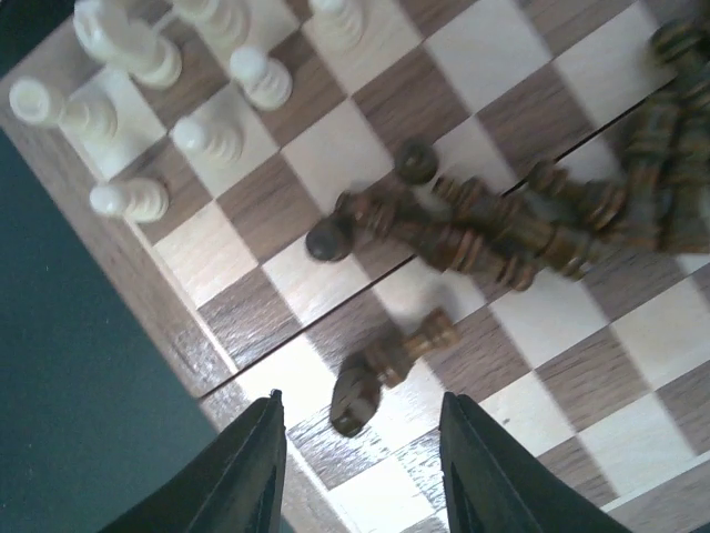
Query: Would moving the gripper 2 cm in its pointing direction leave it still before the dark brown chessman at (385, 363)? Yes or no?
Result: Yes
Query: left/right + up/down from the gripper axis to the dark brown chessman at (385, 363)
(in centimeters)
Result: 0.8 cm right and 2.1 cm down
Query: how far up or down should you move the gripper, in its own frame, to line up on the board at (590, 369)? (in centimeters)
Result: 2.8 cm down
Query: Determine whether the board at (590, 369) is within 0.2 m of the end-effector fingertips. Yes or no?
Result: Yes
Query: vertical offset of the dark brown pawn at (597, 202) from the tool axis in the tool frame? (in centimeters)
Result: 3.2 cm up
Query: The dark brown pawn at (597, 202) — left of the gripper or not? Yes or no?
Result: No
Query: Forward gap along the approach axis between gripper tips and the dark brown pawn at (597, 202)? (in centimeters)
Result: Roughly 5.8 cm
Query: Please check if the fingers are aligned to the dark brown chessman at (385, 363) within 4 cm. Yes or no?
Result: Yes
